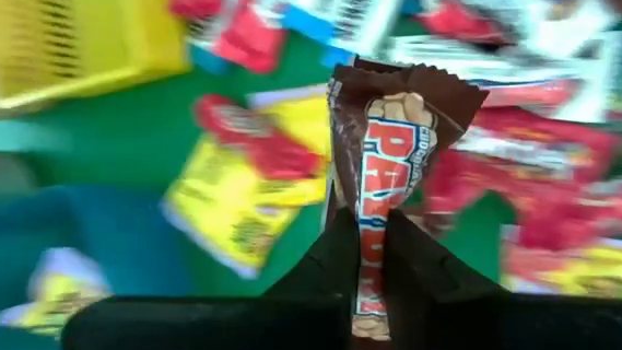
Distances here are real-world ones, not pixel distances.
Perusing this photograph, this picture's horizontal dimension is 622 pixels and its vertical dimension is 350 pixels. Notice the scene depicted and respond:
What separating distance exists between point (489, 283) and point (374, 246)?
0.112 feet

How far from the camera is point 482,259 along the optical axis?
0.191 meters

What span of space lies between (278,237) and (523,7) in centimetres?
17.9

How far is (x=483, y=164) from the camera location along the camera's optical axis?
6.67 inches

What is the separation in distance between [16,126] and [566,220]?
1.262ft

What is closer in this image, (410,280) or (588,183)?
(410,280)

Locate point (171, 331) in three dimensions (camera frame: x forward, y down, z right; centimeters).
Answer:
(3.7, 1.6, -1.4)

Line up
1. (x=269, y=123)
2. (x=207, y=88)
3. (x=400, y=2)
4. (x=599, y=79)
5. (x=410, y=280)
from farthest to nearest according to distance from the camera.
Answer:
(x=207, y=88) → (x=269, y=123) → (x=400, y=2) → (x=599, y=79) → (x=410, y=280)

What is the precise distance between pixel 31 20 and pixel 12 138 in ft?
0.356

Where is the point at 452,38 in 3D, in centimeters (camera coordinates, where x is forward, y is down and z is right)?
(16.4, -6.5, 6.8)

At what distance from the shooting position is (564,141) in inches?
6.37

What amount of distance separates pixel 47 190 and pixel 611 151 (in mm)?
287

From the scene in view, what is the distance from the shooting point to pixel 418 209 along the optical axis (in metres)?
0.179

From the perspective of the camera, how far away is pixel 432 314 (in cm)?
6.6

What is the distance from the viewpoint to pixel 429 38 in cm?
16.6

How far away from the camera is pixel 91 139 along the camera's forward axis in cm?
27.1

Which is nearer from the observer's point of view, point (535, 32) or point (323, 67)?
point (535, 32)

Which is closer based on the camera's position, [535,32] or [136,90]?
[535,32]

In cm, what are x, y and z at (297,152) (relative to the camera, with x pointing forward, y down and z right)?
(19.8, -1.3, -0.7)

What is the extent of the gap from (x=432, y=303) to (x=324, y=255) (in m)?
0.023

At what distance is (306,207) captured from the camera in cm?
22.0

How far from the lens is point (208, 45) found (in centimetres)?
22.5

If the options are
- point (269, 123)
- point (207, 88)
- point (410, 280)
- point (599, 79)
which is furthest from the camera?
point (207, 88)
